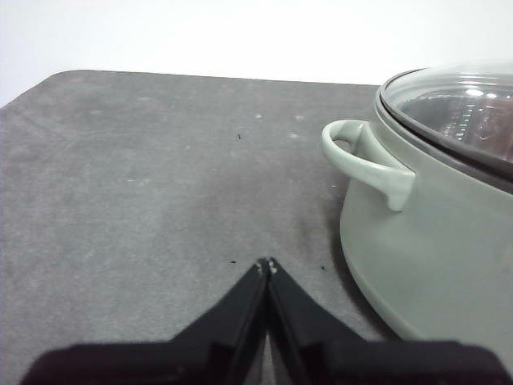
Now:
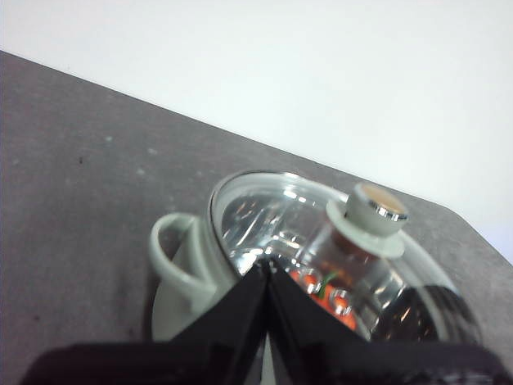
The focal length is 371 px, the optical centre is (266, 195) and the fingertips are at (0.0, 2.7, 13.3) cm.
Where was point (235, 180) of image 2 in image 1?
[399, 81]
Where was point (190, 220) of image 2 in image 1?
[360, 125]
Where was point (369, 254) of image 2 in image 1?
out of view
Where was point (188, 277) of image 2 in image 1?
[378, 165]
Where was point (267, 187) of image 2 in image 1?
[445, 88]
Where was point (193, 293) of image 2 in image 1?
[387, 182]
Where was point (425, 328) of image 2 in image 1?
out of view
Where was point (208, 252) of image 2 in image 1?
[393, 141]
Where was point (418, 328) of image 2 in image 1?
out of view
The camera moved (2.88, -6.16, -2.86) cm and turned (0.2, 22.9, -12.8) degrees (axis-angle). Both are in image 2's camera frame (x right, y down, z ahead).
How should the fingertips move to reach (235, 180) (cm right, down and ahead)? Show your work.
Same point in image 1: (399, 81)
Lens distortion: small
Corrected for the turn = (399, 81) rotated by (-0.2, -22.9, 12.8) degrees = (266, 104)
Parallax in y = 104 - 180 = -76 px
Pixels from centre = 104 - 195 = -91 px
Depth = (focal length × move down - pixels from centre × move ahead) / parallax = (371 × (-6.16) - (-91) × (-2.86)) / (-76) = (-2285.36 - 260.26) / (-76) = -2545.62 / (-76) = 33.5 cm
Right of the camera = (x - centre x) × depth / focal length = (235 - 266) × 33.5 / 371 = -2.8 cm
Down from the camera = (y - centre y) × depth / focal length = (180 - 195) × 33.5 / 371 = -1.4 cm
From the fingertips = (right, down, depth) - fingertips = (-2.8, -1.4, 33.5) - (0.0, 2.7, 13.3) = (-2.8, -4.1, 20.2) cm
Between the fingers? no
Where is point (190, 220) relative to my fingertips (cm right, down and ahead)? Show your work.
Same point in image 1: (360, 125)
Lens distortion: small
Corrected for the turn = (360, 125) rotated by (-0.2, -22.9, 12.8) degrees = (223, 134)
Parallax in y = 134 - 220 = -86 px
Pixels from centre = 134 - 195 = -61 px
Depth = (focal length × move down - pixels from centre × move ahead) / parallax = (371 × (-6.16) - (-61) × (-2.86)) / (-86) = (-2285.36 - 174.46) / (-86) = -2459.82 / (-86) = 28.6 cm
Right of the camera = (x - centre x) × depth / focal length = (190 - 266) × 28.6 / 371 = -5.9 cm
Down from the camera = (y - centre y) × depth / focal length = (220 - 195) × 28.6 / 371 = 1.9 cm
From the fingertips = (right, down, depth) - fingertips = (-5.9, 1.9, 28.6) - (0.0, 2.7, 13.3) = (-5.9, -0.8, 15.3) cm
Between the fingers? no
